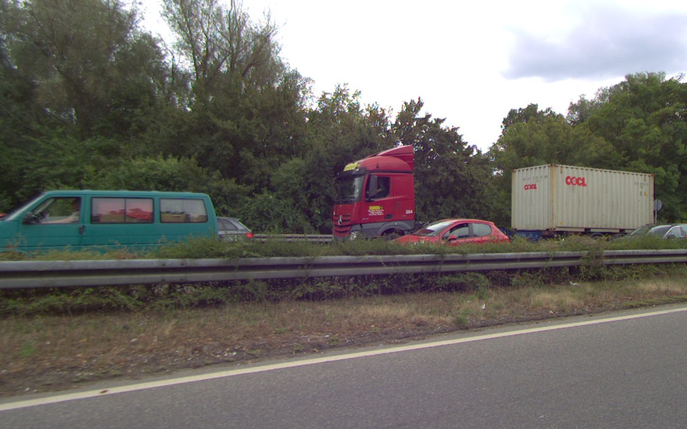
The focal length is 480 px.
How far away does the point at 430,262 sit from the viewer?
8139mm

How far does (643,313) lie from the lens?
22.7ft

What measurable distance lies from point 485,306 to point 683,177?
41.1m

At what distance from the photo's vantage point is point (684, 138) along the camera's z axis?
1442 inches

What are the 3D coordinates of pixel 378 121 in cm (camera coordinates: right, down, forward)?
(222, -553, 2970)

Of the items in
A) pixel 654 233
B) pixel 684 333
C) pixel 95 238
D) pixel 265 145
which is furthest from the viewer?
pixel 265 145

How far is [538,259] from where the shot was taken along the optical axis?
9.27m

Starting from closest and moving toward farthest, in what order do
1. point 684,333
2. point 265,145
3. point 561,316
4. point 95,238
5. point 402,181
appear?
point 684,333, point 561,316, point 95,238, point 402,181, point 265,145

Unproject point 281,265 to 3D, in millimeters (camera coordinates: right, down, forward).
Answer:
(-878, 704, 7038)

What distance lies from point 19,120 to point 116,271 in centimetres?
3424

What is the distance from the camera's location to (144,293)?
6.51m

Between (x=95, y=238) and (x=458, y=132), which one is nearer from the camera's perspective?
(x=95, y=238)

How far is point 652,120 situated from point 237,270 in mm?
42082

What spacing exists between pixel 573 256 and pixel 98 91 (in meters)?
35.1

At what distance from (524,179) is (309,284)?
1497cm

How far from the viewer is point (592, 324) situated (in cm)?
623

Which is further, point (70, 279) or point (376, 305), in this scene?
point (376, 305)

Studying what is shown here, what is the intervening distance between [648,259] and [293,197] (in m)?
18.1

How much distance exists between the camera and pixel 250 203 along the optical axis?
80.6ft

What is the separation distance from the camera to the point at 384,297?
746cm

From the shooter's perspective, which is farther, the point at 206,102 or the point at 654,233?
the point at 206,102

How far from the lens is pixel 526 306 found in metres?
6.82

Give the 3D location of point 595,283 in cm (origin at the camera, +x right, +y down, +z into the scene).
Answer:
(507, 134, 929)
